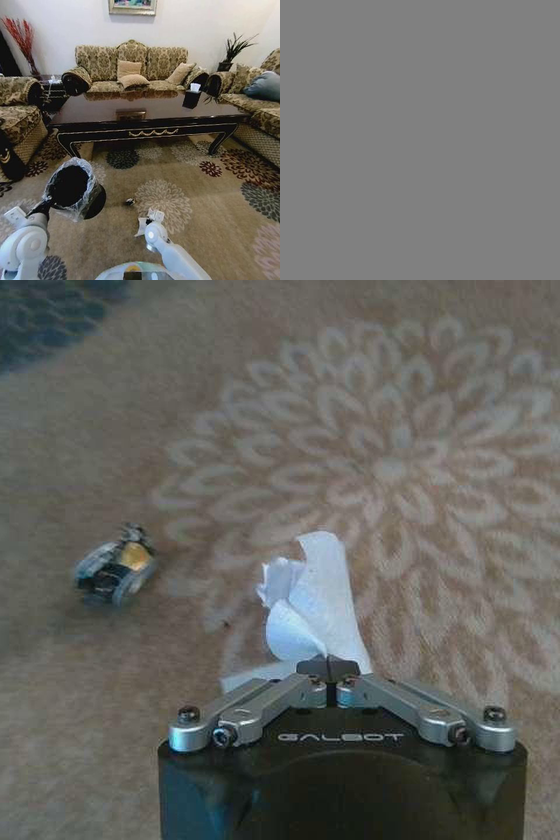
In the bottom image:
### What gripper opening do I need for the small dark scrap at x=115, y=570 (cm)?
About 6.5 cm across.

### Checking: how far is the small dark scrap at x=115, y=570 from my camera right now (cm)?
Roughly 35.2 cm from the viewpoint.

